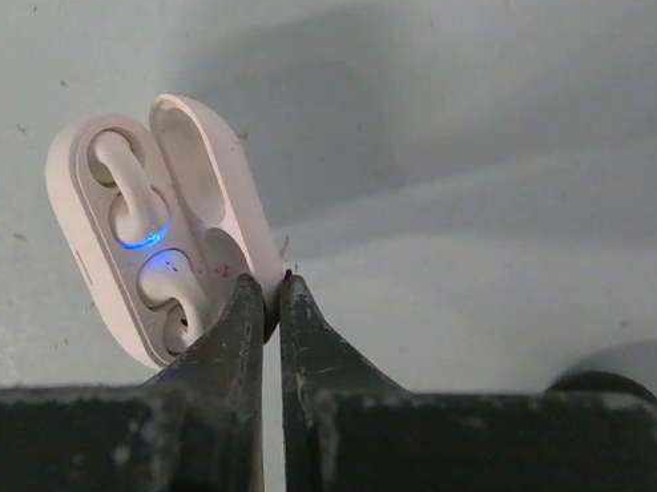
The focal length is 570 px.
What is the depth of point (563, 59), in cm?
14.7
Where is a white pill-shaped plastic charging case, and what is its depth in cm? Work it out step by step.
Pixel: (152, 188)
Opposite edges: (78, 263), (255, 185)
Span in the image = √((255 − 78)² + (263 − 185)²) = 193 px
Physical span ≈ 4.5 cm
Distance from the camera = focal length × physical span ÷ span in the image = 570 × 4.5 ÷ 193 = 13.3 cm
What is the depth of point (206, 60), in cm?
15.5
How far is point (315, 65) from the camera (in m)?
0.15
